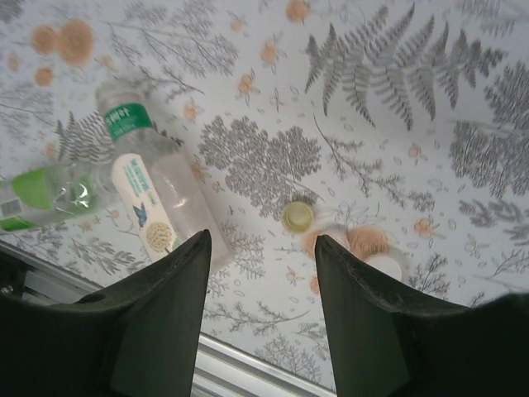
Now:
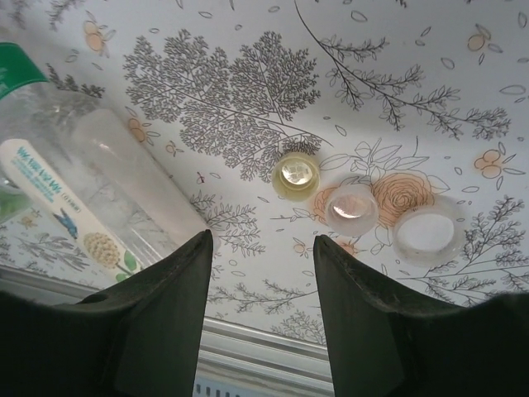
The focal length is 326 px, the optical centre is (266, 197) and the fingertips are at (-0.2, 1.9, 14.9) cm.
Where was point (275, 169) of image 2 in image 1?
[284, 211]
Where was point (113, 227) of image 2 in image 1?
[173, 221]
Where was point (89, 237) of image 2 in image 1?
[153, 225]
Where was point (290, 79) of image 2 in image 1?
[304, 155]
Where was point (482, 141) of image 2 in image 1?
[418, 212]
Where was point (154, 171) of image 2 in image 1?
[200, 201]
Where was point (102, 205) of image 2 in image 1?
[169, 205]
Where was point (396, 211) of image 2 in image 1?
[362, 254]
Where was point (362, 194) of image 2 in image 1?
[340, 238]
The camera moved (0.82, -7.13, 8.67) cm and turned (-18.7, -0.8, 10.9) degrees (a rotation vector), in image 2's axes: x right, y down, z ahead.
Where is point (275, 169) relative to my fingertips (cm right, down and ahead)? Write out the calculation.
Same point in image 1: (284, 211)
Lens distortion: small
Corrected for the turn = (284, 211) rotated by (18.7, 0.8, -10.9) degrees = (281, 98)
Disparity in y = 98 - 169 = -71 px
Pixels from centre = 98 - 197 = -99 px
Depth = (focal length · move down - pixels from centre · move ahead) / disparity = (326 · (-7.13) - (-99) · 8.67) / (-71) = (-2324.38 - (-858.33)) / (-71) = -1466.05 / (-71) = 20.6 cm
Right of the camera = (x - centre x) · depth / focal length = (275 - 266) · 20.6 / 326 = 0.6 cm
Down from the camera = (y - centre y) · depth / focal length = (169 - 197) · 20.6 / 326 = -1.8 cm
Offset = (right, down, depth) - fingertips = (0.6, -1.8, 20.6) - (-0.2, 1.9, 14.9) = (0.8, -3.7, 5.7) cm
Between the fingers? no
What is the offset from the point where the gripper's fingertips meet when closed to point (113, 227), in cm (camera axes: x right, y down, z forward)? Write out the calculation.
Same point in image 1: (173, 221)
Lens distortion: small
Corrected for the turn = (173, 221) rotated by (18.7, 0.8, -10.9) degrees = (172, 131)
Disparity in y = 131 - 227 = -96 px
Pixels from centre = 131 - 197 = -66 px
Depth = (focal length · move down - pixels from centre · move ahead) / disparity = (326 · (-7.13) - (-66) · 8.67) / (-96) = (-2324.38 - (-572.22)) / (-96) = -1752.16 / (-96) = 18.3 cm
Right of the camera = (x - centre x) · depth / focal length = (113 - 266) · 18.3 / 326 = -8.6 cm
Down from the camera = (y - centre y) · depth / focal length = (227 - 197) · 18.3 / 326 = 1.7 cm
Offset = (right, down, depth) - fingertips = (-8.6, 1.7, 18.3) - (-0.2, 1.9, 14.9) = (-8.4, -0.2, 3.4) cm
Between the fingers? no
